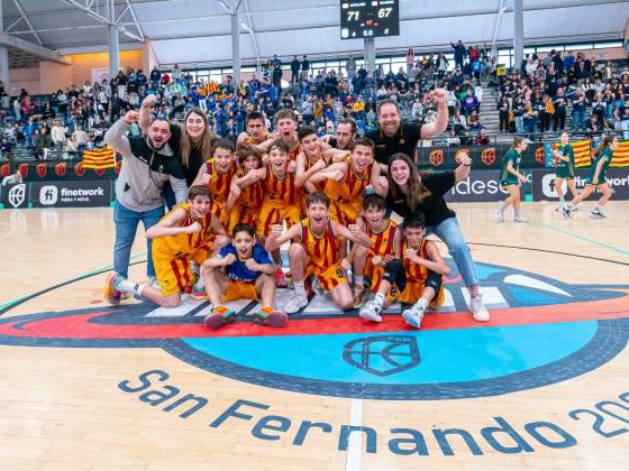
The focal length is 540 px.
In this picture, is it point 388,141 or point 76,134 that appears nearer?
point 388,141

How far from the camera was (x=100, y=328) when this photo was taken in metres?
4.16

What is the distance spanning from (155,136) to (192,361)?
2.27m

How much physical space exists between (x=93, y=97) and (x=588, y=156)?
2049cm

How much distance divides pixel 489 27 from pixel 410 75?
324 inches

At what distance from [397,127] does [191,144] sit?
1.91 meters

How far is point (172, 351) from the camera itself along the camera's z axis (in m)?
3.59

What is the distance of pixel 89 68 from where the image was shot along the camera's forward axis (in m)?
32.3

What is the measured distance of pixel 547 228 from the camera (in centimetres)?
931

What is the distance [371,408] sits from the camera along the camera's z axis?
2694mm

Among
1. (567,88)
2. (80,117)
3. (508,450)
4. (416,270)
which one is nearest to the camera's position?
(508,450)

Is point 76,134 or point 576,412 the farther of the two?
point 76,134

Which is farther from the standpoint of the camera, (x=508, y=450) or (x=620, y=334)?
(x=620, y=334)

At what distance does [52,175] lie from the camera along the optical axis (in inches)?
695

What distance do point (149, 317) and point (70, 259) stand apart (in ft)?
11.8

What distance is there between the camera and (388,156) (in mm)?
4869

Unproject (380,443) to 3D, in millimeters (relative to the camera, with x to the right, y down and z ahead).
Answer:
(290, 919, 2368)

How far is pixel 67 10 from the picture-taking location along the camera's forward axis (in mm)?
27052

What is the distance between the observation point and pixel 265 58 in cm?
3101

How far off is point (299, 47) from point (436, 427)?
30024mm

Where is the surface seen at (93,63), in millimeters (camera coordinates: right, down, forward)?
(-13227, -10331, 32128)

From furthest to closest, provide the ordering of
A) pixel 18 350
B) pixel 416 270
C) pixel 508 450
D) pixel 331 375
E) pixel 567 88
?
pixel 567 88
pixel 416 270
pixel 18 350
pixel 331 375
pixel 508 450

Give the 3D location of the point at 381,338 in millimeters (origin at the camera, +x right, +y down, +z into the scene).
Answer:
(468, 720, 3759)
